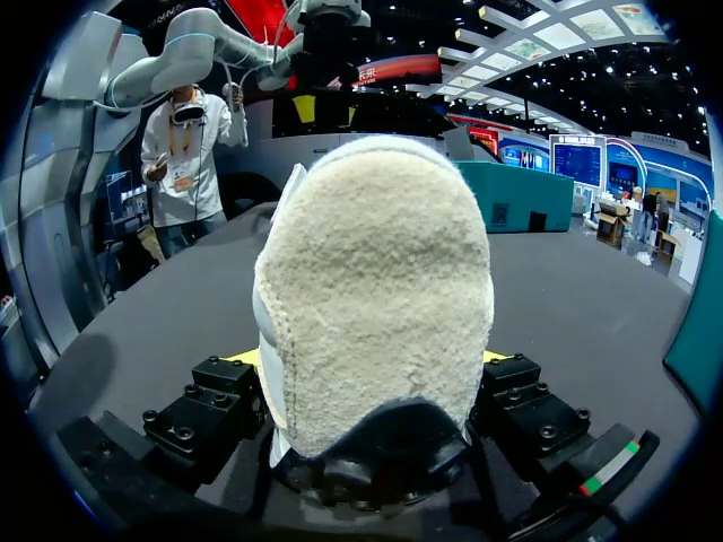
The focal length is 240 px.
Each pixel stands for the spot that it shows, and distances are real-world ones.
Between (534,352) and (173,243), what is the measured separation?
1253 mm

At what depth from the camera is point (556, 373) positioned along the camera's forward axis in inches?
4.42

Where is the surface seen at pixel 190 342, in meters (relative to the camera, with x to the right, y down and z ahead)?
(-0.149, 0.070, 0.153)

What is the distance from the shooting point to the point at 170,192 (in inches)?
29.59

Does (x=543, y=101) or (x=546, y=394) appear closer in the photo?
(x=546, y=394)

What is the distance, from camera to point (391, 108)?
7.484ft

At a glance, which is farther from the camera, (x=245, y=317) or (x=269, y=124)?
(x=269, y=124)

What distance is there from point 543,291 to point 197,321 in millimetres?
362

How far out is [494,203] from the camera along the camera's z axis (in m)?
0.41

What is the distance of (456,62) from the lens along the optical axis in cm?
395.2

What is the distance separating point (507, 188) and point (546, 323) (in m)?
0.33

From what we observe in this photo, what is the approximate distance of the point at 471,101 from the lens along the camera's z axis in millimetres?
4801

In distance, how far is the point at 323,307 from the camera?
0.06m

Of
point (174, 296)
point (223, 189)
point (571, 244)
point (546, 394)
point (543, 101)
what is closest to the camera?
point (546, 394)

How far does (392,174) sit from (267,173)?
8.881ft

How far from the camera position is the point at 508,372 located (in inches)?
2.64

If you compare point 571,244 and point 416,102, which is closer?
point 571,244

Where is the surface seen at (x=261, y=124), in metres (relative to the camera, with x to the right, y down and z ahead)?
(-1.161, -1.491, 2.154)

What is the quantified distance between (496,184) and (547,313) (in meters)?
0.30

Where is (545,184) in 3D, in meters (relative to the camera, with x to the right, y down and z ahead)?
(0.390, -0.165, 0.400)

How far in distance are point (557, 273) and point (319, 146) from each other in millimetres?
2541

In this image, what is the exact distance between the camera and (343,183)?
0.06 m

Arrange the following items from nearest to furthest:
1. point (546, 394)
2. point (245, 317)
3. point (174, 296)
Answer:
point (546, 394), point (245, 317), point (174, 296)
